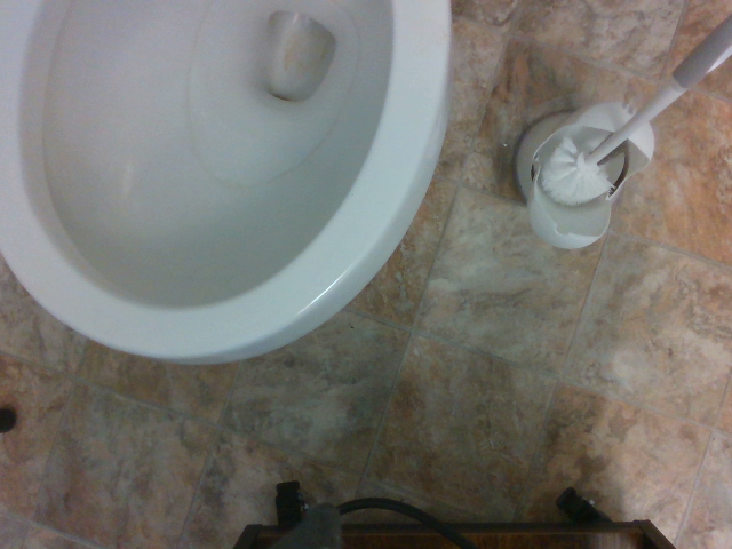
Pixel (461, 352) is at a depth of 880 mm.
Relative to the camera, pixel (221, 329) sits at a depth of 520 mm.
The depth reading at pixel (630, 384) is 872 mm.
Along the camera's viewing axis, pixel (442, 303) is 883 mm out.
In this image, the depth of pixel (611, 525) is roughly 796 mm.
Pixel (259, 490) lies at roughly 889 mm from the camera.
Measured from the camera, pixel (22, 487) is 903 mm away.
